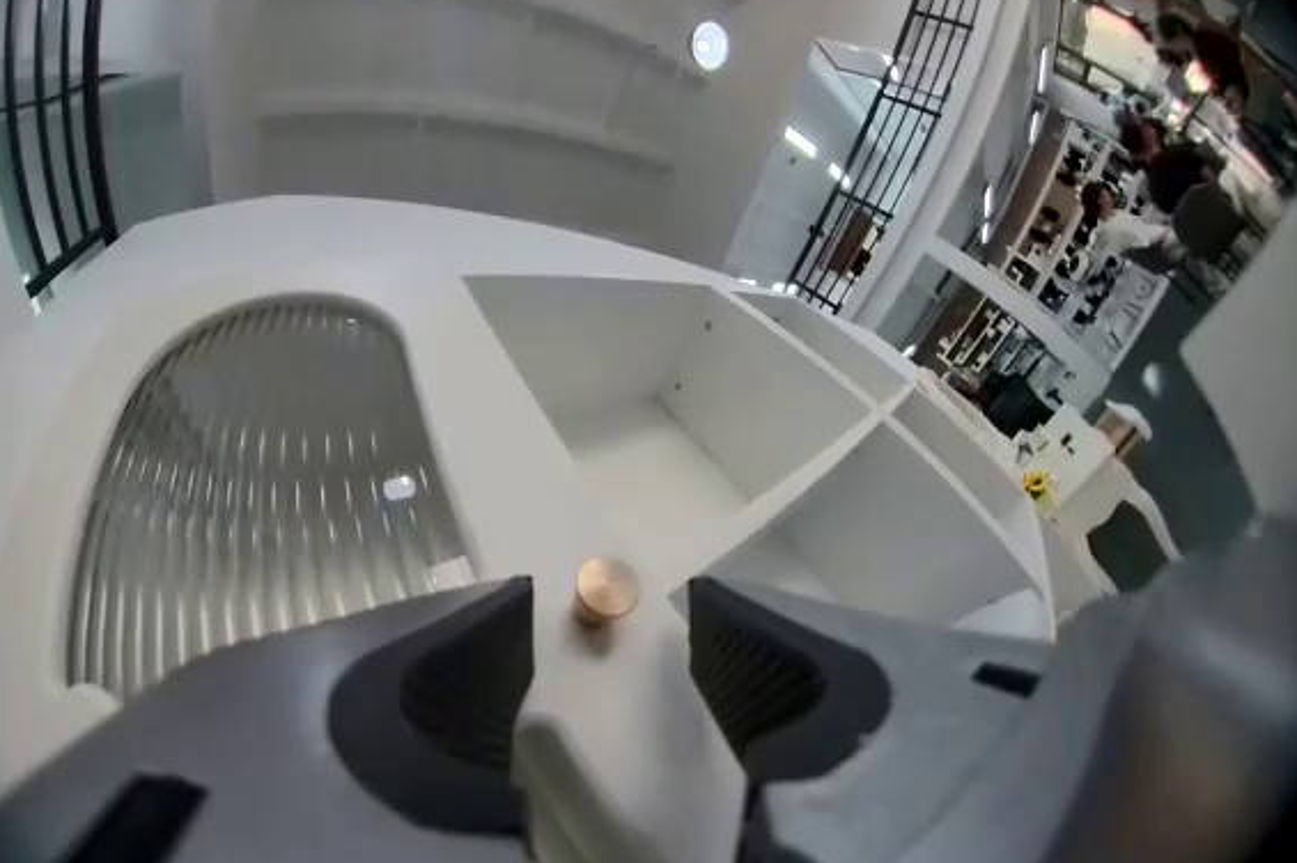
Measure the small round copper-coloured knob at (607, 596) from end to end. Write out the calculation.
Actual size ~ 2.0 cm
Endpoints: (607, 558), (607, 623)
Apparent size = 623 - 558 = 65 px
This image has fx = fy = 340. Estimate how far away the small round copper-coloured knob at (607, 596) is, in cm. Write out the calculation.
Distance from the camera = focal length * actual size / apparent size = 340 * 2.0 / 65 = 10.5 cm
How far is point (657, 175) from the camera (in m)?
4.878
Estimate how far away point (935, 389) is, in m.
1.505
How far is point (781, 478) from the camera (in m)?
0.492
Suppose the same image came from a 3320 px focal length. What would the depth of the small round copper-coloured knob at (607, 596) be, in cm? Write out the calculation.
Distance from the camera = focal length * actual size / apparent size = 3320 * 2.0 / 65 = 102.2 cm
